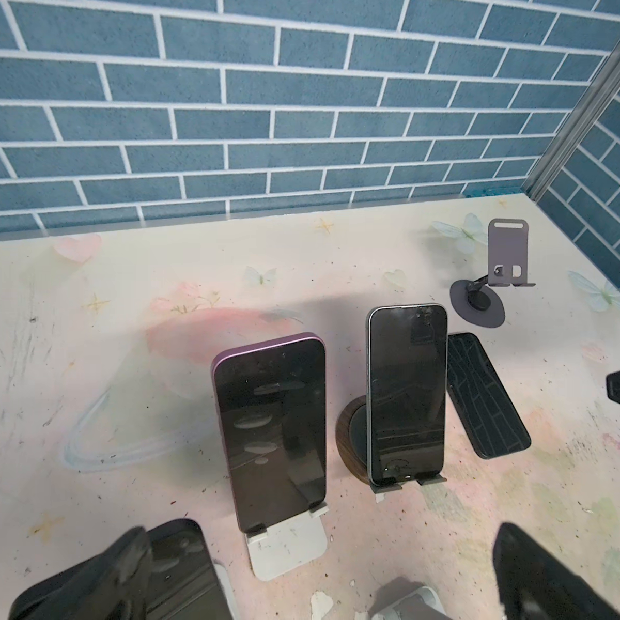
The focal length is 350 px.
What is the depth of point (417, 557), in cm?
31.4
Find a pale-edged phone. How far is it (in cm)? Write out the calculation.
Location: (406, 330)
Edge pixels: (406, 305), (407, 480)
Apparent size = sqrt((407 - 406)^2 + (480 - 305)^2) = 175 px
True size: about 14.3 cm
Depth = focal length * true size / apparent size = 350 * 14.3 / 175 = 28.6 cm
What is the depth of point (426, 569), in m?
0.310
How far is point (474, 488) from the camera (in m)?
0.356
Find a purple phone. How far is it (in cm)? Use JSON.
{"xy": [268, 377], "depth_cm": 21.1}
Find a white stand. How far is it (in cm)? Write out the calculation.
Location: (292, 541)
Edge pixels: (250, 561), (323, 529)
Apparent size = sqrt((323 - 250)^2 + (561 - 529)^2) = 80 px
True size: about 6.4 cm
Depth = focal length * true size / apparent size = 350 * 6.4 / 80 = 28.0 cm
